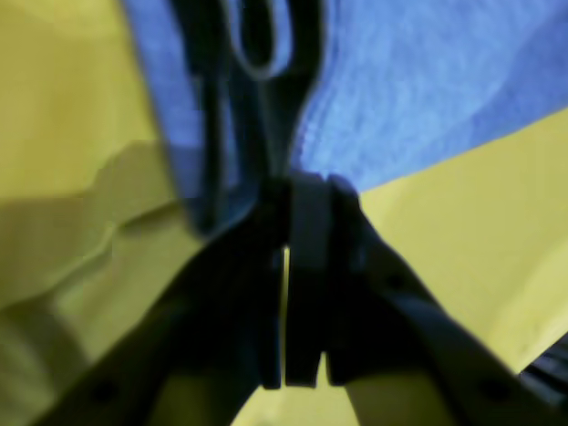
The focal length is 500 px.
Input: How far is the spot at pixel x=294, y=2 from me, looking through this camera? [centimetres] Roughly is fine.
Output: 14
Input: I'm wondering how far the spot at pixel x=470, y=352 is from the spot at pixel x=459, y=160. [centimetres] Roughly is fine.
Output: 14
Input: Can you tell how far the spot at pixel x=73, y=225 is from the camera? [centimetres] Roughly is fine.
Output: 12
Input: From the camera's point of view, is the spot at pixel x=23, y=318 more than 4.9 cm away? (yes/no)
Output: Yes.
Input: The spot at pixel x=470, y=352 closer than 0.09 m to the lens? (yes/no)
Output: Yes.
